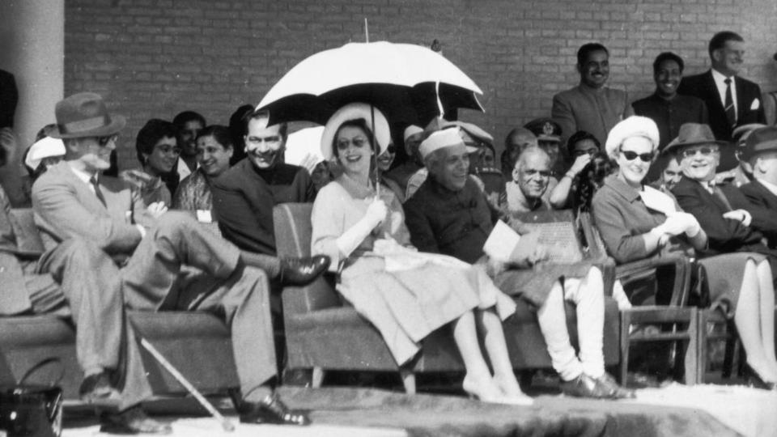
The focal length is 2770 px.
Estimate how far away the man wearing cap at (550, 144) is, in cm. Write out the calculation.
Edges: (531, 120), (564, 173)
True size ≈ 41.1 cm
Size in pixels = √((564 − 531)² + (173 − 120)²) = 62 px
Depth = focal length × true size ÷ size in pixels = 2770 × 41.1 ÷ 62 = 1836.2 cm
